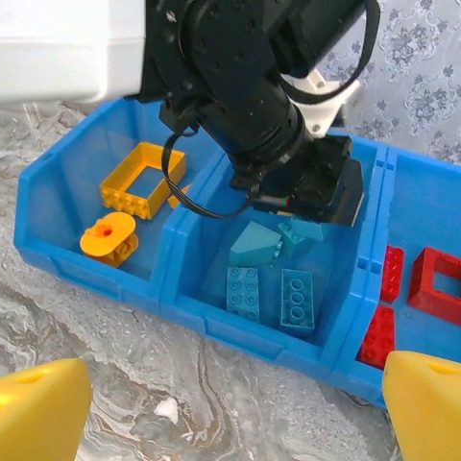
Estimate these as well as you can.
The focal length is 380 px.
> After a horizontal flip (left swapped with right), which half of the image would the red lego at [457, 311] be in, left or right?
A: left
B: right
A
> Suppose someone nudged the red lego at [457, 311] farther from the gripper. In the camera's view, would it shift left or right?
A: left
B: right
B
